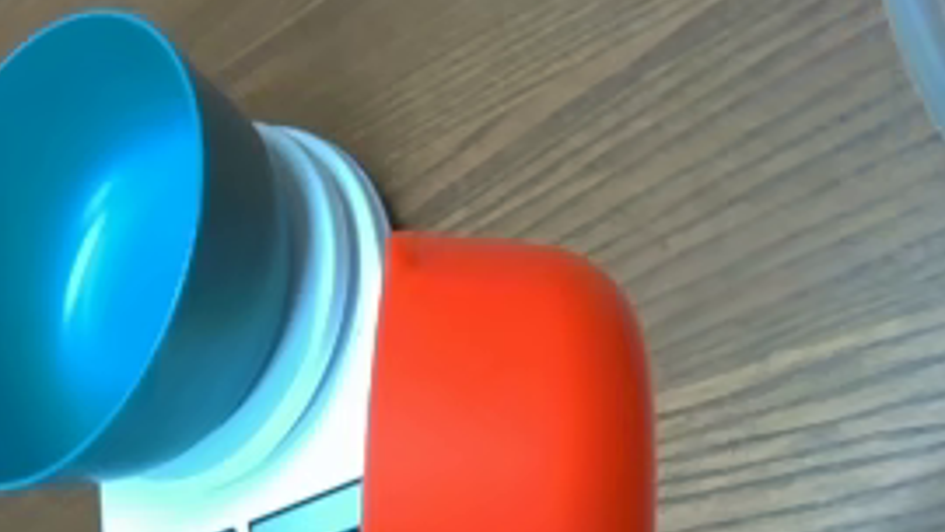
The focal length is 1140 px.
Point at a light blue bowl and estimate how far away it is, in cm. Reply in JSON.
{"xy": [99, 239], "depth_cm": 45.5}
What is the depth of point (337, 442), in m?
0.39
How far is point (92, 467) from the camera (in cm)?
35.8
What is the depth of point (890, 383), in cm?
30.1
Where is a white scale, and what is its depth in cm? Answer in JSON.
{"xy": [232, 526], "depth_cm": 40.9}
